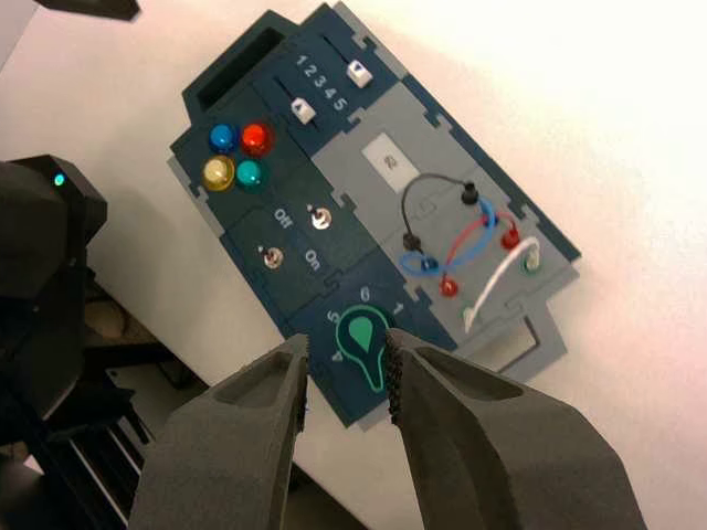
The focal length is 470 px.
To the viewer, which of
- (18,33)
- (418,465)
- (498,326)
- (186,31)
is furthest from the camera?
(18,33)

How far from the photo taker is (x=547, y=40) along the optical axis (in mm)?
457

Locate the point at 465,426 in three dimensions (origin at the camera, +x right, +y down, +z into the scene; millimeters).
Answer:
(20, 29, 86)

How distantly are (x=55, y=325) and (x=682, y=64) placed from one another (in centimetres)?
61.2

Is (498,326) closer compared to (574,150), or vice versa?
(498,326)

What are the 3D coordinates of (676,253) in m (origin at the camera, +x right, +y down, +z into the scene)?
(0.267, -0.010, 0.410)

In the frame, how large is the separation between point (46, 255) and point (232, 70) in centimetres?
24.7

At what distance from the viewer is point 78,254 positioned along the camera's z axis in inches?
16.89

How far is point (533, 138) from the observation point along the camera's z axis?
44.9 cm

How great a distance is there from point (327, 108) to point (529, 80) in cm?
19.8

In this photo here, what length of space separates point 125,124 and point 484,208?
460mm

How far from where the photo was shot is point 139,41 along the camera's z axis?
582mm

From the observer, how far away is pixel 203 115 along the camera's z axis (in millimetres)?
440

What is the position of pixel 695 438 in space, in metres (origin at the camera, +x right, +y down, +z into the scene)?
(0.269, 0.138, 0.390)

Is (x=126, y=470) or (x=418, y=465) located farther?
(x=126, y=470)

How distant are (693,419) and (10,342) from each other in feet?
2.005

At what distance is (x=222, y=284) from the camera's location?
1.671 ft

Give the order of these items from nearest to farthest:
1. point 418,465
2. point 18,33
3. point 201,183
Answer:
1. point 418,465
2. point 201,183
3. point 18,33

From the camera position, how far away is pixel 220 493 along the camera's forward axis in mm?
68

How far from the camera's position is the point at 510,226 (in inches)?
14.11

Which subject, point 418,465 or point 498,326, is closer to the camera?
point 418,465

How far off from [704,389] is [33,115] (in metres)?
0.815

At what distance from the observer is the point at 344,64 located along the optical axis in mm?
410
